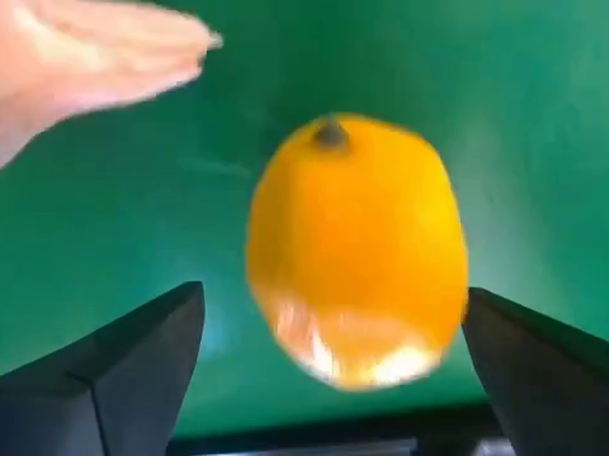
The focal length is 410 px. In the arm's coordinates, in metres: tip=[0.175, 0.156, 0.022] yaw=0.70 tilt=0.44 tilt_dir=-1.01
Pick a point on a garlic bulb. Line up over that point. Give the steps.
Garlic bulb: at (13, 88)
Going straight down, the gripper lands at: (338, 234)
Offset right in the picture ≈ -0.059 m
Offset up in the picture ≈ 0.059 m
Picture right, in the arm's axes = (cos(yaw), sin(yaw)) = (cos(0.70), sin(0.70)) = (0.765, 0.644)
Picture up, in the arm's axes = (-sin(yaw), cos(yaw)) = (-0.644, 0.765)
Move = offset right × picture right + offset up × picture up = -0.059 × (0.765, 0.644) + 0.059 × (-0.644, 0.765) = (-0.083, 0.007) m
New position = tip + move = (0.175, 0.156) + (-0.083, 0.007) = (0.092, 0.163) m
Length of the move = √((-0.083)² + 0.007²) = 0.083 m
Lined up to begin with (within 0.02 m)? 0.083 ≥ 0.02, so no
